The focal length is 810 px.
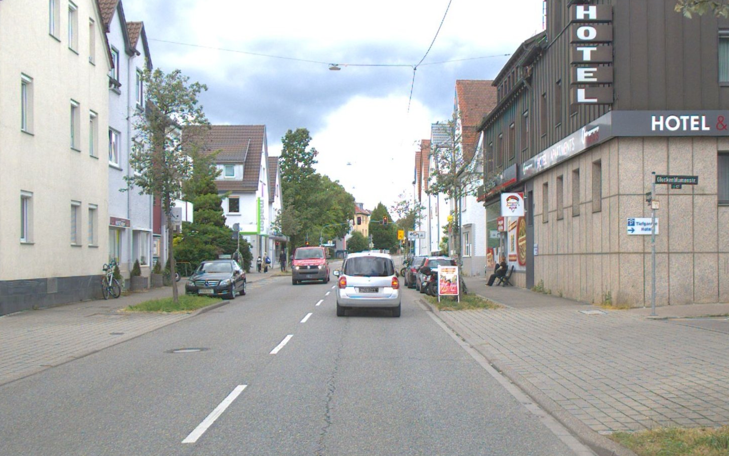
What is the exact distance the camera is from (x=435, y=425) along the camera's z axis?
749 centimetres

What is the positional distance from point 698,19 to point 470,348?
9553 mm

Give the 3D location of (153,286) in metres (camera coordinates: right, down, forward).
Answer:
(-9.24, 2.45, 35.69)

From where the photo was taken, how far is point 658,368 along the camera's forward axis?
10.4 meters

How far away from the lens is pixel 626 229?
20.5 metres

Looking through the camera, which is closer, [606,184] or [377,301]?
[377,301]

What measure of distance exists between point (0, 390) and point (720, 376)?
28.8ft

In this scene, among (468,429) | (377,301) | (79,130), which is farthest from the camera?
(79,130)

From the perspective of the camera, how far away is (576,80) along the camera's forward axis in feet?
68.0

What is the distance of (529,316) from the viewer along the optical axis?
1962 centimetres

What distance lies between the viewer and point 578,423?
7449 mm

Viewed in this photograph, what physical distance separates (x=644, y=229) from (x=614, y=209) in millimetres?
915

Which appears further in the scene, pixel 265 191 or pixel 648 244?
pixel 265 191

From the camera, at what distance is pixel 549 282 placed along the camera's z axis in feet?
93.0

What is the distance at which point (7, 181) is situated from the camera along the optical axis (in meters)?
20.9

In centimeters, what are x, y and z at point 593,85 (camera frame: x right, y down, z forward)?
(590, -350, 2086)

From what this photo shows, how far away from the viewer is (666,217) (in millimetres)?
20526

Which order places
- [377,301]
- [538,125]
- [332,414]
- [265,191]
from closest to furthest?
[332,414]
[377,301]
[538,125]
[265,191]

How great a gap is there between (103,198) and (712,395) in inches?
939

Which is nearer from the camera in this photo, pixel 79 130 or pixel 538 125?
pixel 79 130

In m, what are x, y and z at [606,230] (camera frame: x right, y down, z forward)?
(6.51, 0.07, 21.64)

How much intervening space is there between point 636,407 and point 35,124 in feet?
63.6

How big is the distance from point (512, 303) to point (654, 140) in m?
6.71
